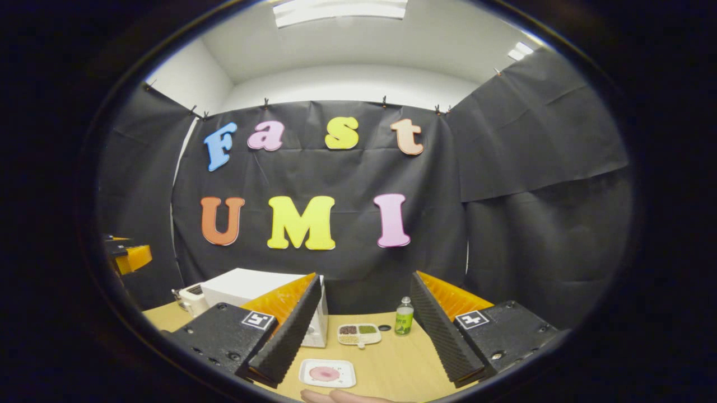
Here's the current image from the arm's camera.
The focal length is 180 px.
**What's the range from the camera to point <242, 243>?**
Close to 0.794 m.

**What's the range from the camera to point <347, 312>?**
Close to 0.784 m.

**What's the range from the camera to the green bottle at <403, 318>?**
Close to 0.503 m.

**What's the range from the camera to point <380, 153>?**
Close to 0.959 m.

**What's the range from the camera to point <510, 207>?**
Close to 0.595 m.

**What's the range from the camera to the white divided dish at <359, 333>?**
Close to 0.541 m.

